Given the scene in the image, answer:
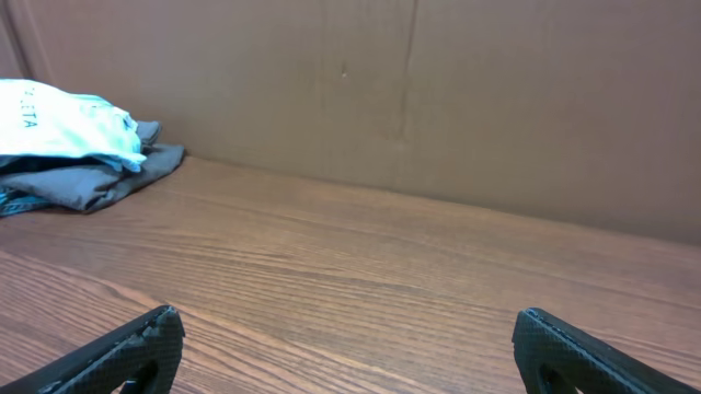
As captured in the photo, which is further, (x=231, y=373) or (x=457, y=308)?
(x=457, y=308)

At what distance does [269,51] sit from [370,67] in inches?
6.96

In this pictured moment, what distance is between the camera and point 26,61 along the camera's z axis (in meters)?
0.820

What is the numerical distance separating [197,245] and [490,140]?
1.490ft

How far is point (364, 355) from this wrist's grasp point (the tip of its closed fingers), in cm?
24.7

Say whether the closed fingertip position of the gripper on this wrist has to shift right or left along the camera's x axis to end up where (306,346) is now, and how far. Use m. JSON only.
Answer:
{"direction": "left", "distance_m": 0.037}

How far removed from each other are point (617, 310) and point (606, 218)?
0.723 feet

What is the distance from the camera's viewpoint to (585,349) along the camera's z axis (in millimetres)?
69

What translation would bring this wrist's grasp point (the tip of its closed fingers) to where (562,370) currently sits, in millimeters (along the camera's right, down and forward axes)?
(46, 3, -20)

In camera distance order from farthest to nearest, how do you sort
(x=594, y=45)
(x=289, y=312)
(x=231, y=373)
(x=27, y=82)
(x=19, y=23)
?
(x=19, y=23), (x=27, y=82), (x=594, y=45), (x=289, y=312), (x=231, y=373)

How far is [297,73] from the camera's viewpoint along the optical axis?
1.970ft

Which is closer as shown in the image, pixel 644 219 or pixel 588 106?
pixel 588 106

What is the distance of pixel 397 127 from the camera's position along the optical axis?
0.590 m

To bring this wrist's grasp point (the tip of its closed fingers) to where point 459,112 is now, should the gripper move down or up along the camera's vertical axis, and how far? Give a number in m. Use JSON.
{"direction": "up", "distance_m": 0.164}

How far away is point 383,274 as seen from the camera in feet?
1.399

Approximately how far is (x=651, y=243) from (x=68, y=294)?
756mm

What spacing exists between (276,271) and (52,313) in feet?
0.718

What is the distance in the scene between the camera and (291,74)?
60.3 cm

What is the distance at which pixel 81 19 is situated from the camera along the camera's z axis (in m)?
0.707

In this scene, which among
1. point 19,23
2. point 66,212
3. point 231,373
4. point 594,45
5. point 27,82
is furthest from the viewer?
point 19,23

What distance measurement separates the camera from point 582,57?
0.469 m

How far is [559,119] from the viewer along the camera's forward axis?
20.16 inches

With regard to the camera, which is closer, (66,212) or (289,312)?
(289,312)

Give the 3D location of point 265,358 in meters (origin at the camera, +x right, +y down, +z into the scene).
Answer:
(-0.071, 0.142, 0.308)

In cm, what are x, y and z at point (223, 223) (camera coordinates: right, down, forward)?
(-17.8, 4.1, 51.4)

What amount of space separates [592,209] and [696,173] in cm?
12.9

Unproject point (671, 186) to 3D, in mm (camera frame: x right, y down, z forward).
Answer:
(465, -13, 504)
